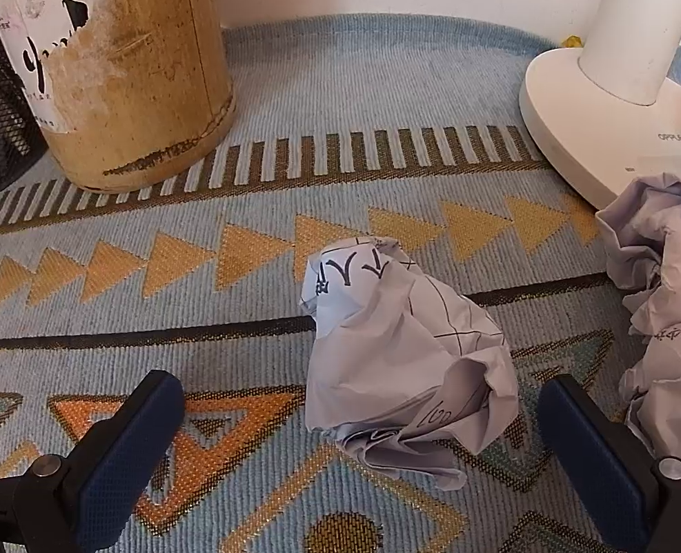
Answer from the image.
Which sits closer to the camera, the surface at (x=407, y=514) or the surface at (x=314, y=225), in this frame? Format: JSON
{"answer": "surface at (x=407, y=514)"}

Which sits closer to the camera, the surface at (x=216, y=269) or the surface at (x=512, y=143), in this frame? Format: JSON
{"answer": "surface at (x=216, y=269)"}

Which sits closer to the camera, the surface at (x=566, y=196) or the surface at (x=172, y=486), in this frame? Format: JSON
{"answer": "surface at (x=172, y=486)"}

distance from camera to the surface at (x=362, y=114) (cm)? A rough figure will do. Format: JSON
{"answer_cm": 19}

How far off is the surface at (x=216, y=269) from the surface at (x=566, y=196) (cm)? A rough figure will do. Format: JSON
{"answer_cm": 14}

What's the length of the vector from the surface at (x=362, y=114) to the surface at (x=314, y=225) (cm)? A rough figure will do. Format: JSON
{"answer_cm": 7}

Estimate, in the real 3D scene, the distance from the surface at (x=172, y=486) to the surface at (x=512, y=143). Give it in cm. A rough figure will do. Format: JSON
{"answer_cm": 19}

